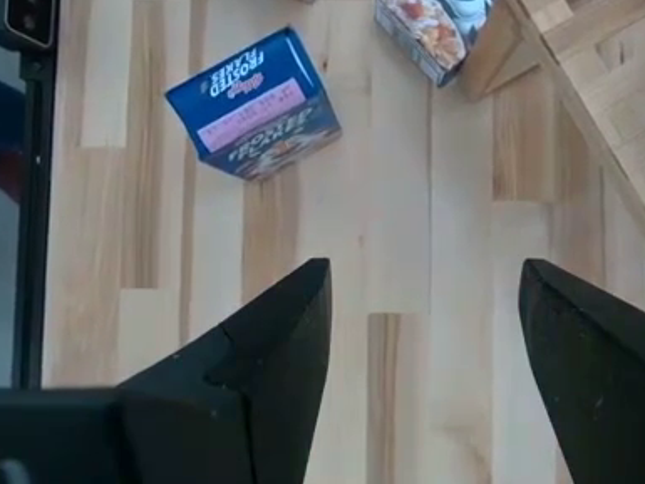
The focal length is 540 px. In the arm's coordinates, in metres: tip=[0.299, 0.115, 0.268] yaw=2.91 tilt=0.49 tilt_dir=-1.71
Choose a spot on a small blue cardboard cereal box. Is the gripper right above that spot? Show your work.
Small blue cardboard cereal box: pixel (253, 109)
Spot straight below the gripper: (409, 266)
Gap right in the picture ≈ -0.076 m
Gap up in the picture ≈ 0.075 m
Picture right, in the arm's axes = (cos(yaw), sin(yaw)) = (cos(2.91), sin(2.91)) = (-0.973, 0.230)
Picture up, in the arm's axes = (-sin(yaw), cos(yaw)) = (-0.230, -0.973)
Move = gap right * picture right + gap up * picture up = -0.076 * (-0.973, 0.230) + 0.075 * (-0.230, -0.973) = (0.057, -0.090) m
New position = tip + move = (0.299, 0.115) + (0.057, -0.090) = (0.356, 0.025) m
Distance to move = sqrt(0.057^2 + (-0.090)^2) = 0.107 m
Lined up (within 0.02 m)? 0.107 >= 0.02, so no
